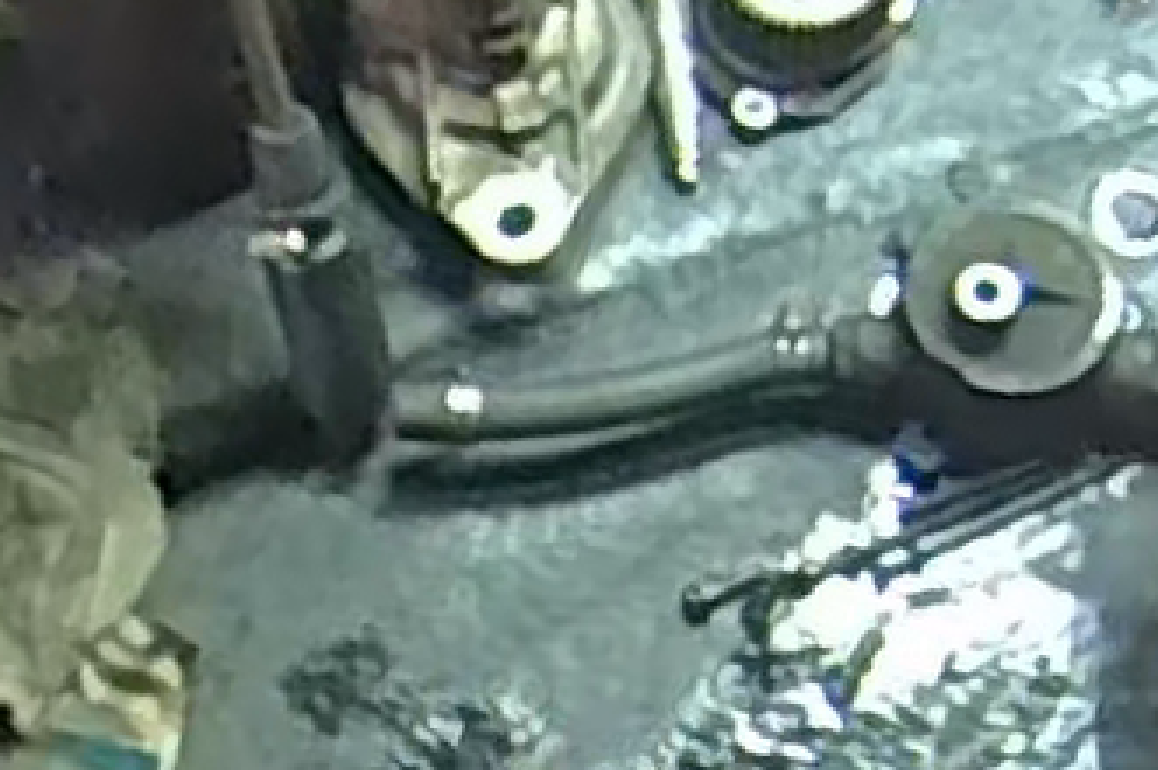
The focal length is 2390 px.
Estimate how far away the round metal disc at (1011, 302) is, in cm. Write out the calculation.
Edges: (898, 302), (1125, 302)
Real span ≈ 7.1 cm
Apparent span = 1125 − 898 = 227 px
Depth = focal length × real span / apparent span = 2390 × 7.1 / 227 = 74.8 cm
